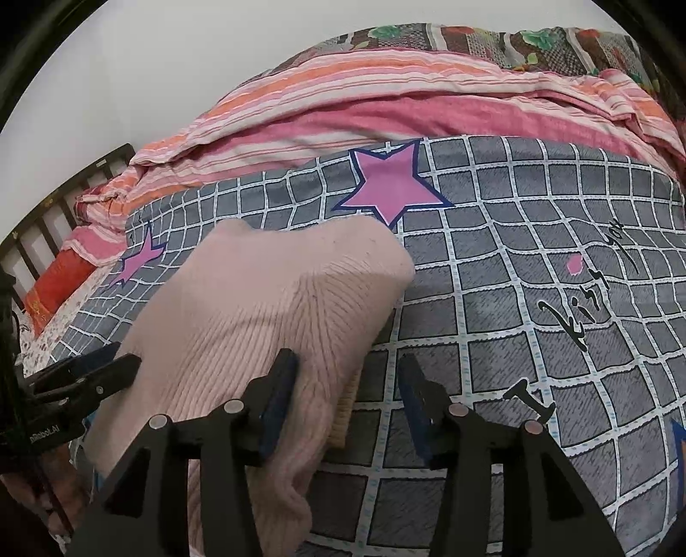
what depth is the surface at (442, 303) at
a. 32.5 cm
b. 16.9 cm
b.
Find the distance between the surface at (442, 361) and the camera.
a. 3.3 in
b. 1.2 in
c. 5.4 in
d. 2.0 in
c.
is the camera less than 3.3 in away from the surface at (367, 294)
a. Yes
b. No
b.
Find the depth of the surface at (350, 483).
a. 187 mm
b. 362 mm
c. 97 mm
c.
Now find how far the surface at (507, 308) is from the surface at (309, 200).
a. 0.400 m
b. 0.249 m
b.
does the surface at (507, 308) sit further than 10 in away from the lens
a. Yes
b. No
b.
